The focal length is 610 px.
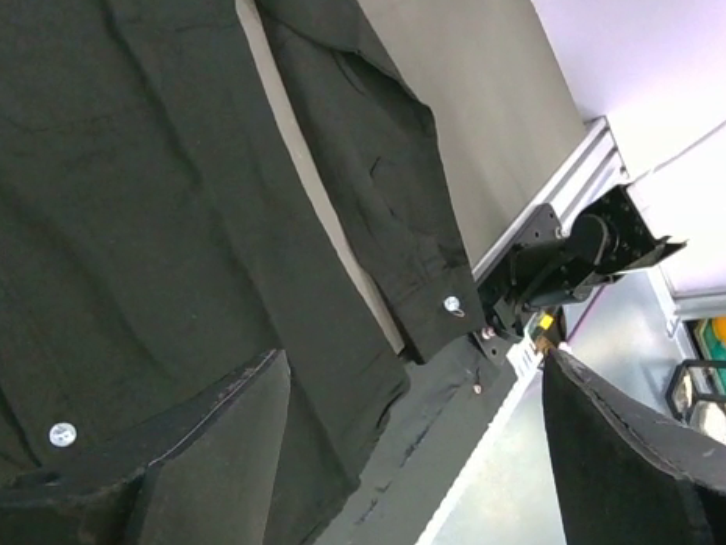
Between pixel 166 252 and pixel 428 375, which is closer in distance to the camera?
pixel 166 252

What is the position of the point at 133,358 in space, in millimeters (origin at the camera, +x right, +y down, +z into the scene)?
(-125, 47, 340)

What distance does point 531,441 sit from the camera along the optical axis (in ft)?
1.875

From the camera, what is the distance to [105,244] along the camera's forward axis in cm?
33.9

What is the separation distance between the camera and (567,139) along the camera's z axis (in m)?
0.712

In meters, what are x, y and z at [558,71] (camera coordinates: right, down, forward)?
(0.234, -0.241, 0.718)

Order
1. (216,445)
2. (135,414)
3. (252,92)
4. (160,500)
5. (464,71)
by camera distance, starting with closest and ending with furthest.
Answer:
(160,500) → (216,445) → (135,414) → (252,92) → (464,71)

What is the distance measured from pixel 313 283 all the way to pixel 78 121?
173 millimetres

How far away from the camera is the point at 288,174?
0.430 metres

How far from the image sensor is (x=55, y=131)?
33.2 cm

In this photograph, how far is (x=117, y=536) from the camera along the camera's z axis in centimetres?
6.8

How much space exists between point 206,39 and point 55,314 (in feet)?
0.647

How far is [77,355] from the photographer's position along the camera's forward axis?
32.2cm

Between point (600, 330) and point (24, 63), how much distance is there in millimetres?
608

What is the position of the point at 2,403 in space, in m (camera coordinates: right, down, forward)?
(-0.171, 0.063, 0.299)

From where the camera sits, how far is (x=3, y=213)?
0.311 m

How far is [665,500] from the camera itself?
71 mm

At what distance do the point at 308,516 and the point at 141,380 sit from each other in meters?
0.143

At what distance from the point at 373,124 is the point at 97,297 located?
25.0 cm

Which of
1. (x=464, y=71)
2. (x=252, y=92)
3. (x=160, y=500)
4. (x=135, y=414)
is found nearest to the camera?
(x=160, y=500)

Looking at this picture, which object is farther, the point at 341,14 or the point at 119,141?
the point at 341,14

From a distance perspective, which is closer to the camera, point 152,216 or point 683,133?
point 152,216

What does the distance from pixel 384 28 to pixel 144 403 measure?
35.9 centimetres
